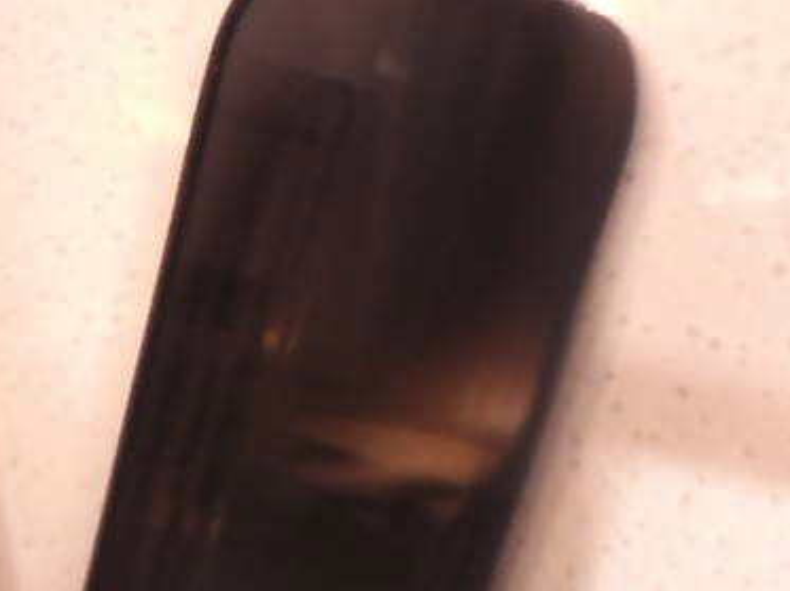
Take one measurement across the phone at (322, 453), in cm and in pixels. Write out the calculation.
Physical size ≈ 6.2 cm
Edge pixels: (132, 406), (514, 502)
Size in the image = √((514 - 132)² + (502 - 406)²) = 394 px
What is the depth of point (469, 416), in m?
0.133
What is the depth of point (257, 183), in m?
0.140
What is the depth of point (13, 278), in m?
0.174
